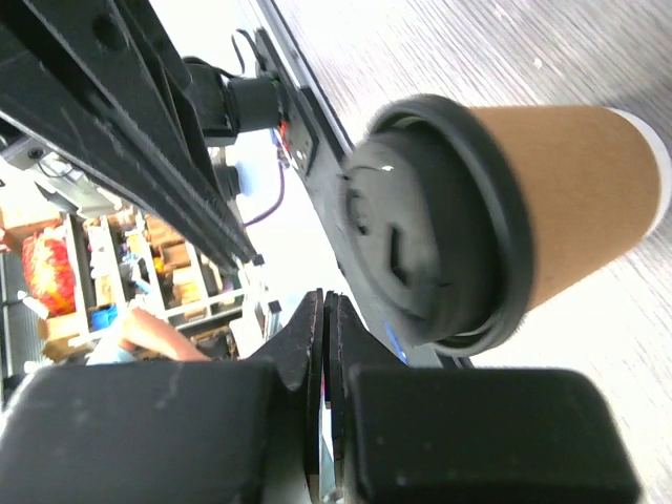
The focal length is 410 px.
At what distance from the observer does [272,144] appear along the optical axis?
61.4 cm

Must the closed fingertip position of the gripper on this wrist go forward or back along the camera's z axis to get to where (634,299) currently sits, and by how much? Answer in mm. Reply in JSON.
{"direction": "forward", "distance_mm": 23}

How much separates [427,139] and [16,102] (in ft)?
0.365

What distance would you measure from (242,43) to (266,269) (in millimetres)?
485

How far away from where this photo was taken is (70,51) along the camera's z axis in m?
0.109

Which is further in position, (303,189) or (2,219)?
(2,219)

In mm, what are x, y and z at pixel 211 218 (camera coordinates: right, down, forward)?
(-43, -11, 141)

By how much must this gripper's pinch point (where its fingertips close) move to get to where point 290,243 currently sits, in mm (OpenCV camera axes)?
(-75, -32, 528)

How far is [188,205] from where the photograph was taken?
0.137m

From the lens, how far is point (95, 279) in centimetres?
348.6

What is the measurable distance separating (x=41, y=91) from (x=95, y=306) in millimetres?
3853

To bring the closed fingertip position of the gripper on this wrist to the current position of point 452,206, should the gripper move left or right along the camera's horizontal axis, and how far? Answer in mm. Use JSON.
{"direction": "right", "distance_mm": 33}

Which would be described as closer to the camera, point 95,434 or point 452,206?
point 95,434

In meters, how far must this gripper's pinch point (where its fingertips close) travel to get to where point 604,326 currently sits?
0.133

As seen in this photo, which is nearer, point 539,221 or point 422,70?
point 539,221

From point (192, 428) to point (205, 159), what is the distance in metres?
0.141

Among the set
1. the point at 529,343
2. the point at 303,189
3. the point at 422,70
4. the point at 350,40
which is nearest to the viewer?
the point at 529,343

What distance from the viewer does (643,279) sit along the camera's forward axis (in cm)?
16.7

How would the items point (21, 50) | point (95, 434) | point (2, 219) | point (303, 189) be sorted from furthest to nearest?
point (2, 219)
point (303, 189)
point (21, 50)
point (95, 434)

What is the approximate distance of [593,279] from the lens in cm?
18.8

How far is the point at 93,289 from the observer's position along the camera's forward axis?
11.384 ft

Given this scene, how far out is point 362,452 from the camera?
0.031m

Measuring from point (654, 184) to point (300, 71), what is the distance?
0.383 metres

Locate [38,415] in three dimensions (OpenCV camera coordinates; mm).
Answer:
(-23, 13, 32)

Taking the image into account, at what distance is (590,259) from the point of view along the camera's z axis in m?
0.126

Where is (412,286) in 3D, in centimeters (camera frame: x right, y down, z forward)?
(2.3, 1.1, 12.6)

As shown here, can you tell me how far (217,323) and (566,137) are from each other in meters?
3.648
